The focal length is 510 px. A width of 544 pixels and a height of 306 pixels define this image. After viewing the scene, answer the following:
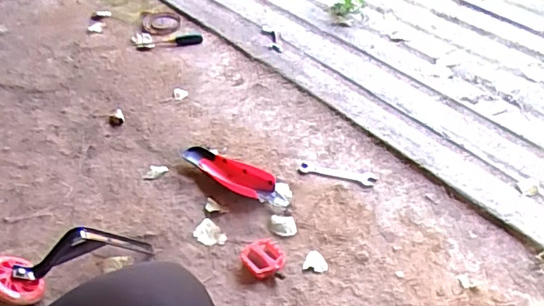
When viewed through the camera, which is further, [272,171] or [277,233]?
[272,171]

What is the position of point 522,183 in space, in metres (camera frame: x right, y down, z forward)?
(0.546, 0.067, 1.114)

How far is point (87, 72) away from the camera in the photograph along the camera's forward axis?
1556 mm

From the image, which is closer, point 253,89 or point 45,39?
point 253,89

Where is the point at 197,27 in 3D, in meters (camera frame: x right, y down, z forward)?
(-0.267, -0.452, 1.825)

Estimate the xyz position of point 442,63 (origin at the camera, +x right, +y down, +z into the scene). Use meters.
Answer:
(0.481, -0.251, 1.435)

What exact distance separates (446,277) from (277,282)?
1.069ft

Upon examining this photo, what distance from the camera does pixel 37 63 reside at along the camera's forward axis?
1603mm

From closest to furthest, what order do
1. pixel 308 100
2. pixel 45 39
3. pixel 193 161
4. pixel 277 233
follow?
1. pixel 277 233
2. pixel 193 161
3. pixel 308 100
4. pixel 45 39

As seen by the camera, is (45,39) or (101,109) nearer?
(101,109)

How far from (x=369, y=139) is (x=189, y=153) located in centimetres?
43.9

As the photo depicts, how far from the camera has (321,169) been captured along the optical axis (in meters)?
1.201

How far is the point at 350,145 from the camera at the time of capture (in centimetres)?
124.3

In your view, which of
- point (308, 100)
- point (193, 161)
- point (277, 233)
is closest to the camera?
point (277, 233)

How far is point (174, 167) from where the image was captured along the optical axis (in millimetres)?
1222

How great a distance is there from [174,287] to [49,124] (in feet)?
3.708

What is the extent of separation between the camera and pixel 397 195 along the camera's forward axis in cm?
113.7

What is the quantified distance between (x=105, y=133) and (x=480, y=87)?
3.306 ft

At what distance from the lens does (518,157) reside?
1.173 meters

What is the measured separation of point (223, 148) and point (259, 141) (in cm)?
9.3

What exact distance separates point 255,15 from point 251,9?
2.83 inches

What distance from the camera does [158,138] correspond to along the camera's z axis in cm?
129.2

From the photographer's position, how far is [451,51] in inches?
57.94
